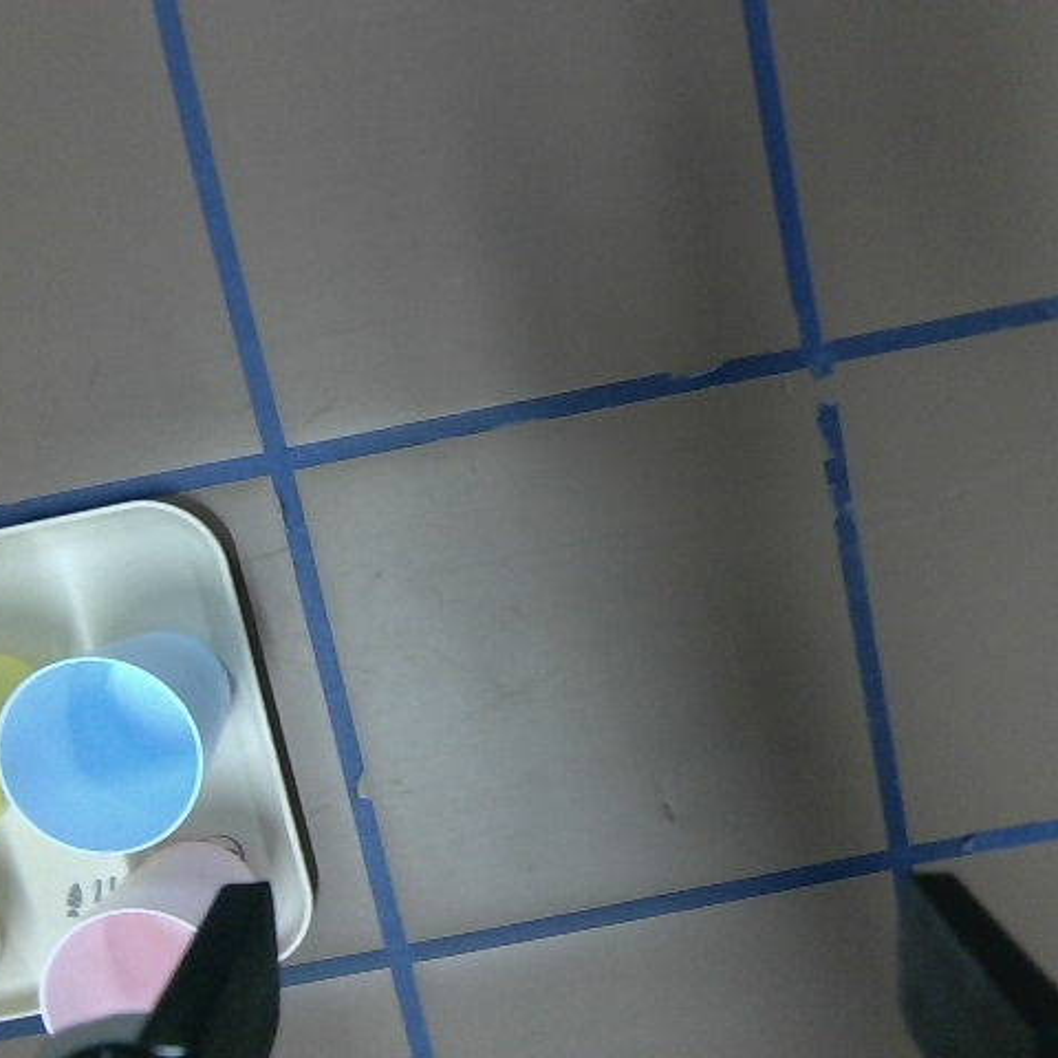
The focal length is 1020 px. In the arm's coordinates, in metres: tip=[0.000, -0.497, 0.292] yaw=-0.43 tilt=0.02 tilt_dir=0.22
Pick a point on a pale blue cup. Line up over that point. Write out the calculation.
Pale blue cup: pixel (106, 737)
Spot straight below the gripper: (525, 592)
Offset right in the picture: about -0.185 m
Offset up in the picture: about -0.055 m
Picture right, in the arm's axes = (cos(yaw), sin(yaw)) = (cos(-0.43), sin(-0.43)) = (0.909, -0.417)
Picture up, in the arm's axes = (-sin(yaw), cos(yaw)) = (0.417, 0.909)
Move = offset right * picture right + offset up * picture up = -0.185 * (0.909, -0.417) + (-0.055) * (0.417, 0.909) = (-0.191, 0.027) m
New position = tip + move = (0.000, -0.497) + (-0.191, 0.027) = (-0.191, -0.470) m
Length of the move = sqrt((-0.191)^2 + 0.027^2) = 0.193 m
Lined up before the move (within 0.02 m)? 0.193 >= 0.02, so no
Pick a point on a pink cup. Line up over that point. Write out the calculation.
Pink cup: pixel (111, 968)
Spot straight below the gripper: (525, 592)
Offset right in the picture: about -0.167 m
Offset up in the picture: about -0.130 m
Picture right, in the arm's axes = (cos(yaw), sin(yaw)) = (cos(-0.43), sin(-0.43)) = (0.909, -0.417)
Picture up, in the arm's axes = (-sin(yaw), cos(yaw)) = (0.417, 0.909)
Move = offset right * picture right + offset up * picture up = -0.167 * (0.909, -0.417) + (-0.130) * (0.417, 0.909) = (-0.206, -0.049) m
New position = tip + move = (0.000, -0.497) + (-0.206, -0.049) = (-0.206, -0.546) m
Length of the move = sqrt((-0.206)^2 + (-0.049)^2) = 0.212 m
Lined up before the move (within 0.02 m)? 0.212 >= 0.02, so no
